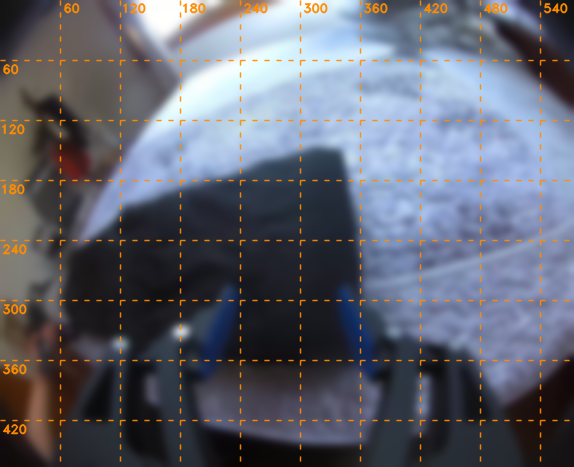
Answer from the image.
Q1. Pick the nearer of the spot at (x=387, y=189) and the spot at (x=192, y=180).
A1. the spot at (x=387, y=189)

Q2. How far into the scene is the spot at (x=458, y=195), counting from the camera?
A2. roughly 0.199 metres

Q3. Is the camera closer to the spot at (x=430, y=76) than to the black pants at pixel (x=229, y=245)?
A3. no

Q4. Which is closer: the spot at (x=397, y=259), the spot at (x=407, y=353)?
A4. the spot at (x=407, y=353)

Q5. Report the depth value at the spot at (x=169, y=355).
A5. roughly 0.061 metres

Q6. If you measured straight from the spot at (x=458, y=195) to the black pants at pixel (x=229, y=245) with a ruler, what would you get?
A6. roughly 0.262 metres

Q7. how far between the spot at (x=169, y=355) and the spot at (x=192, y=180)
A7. roughly 0.403 metres

